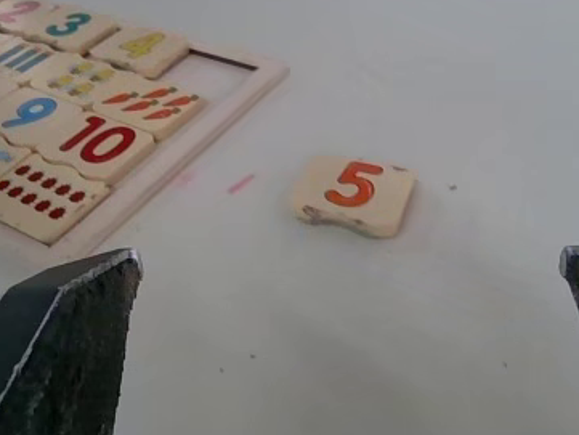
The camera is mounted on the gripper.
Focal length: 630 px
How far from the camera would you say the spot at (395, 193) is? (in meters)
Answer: 0.191 meters
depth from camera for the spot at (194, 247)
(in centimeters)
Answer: 18.5 centimeters
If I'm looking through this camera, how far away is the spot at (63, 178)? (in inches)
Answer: 8.1 inches
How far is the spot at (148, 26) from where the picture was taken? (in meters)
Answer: 0.285 meters
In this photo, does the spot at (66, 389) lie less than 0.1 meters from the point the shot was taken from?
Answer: yes
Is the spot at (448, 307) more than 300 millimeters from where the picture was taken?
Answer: no
